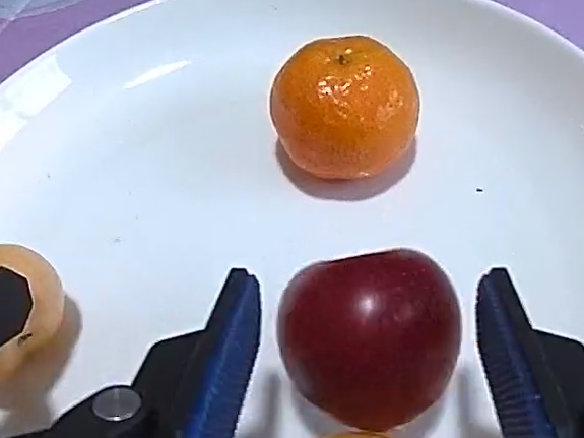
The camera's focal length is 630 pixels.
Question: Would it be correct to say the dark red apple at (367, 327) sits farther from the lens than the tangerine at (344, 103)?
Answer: No.

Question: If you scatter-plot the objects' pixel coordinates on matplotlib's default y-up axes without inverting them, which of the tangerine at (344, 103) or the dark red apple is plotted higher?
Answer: The dark red apple.

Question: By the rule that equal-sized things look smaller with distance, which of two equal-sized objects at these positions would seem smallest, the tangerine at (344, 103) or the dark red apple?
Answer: The tangerine.

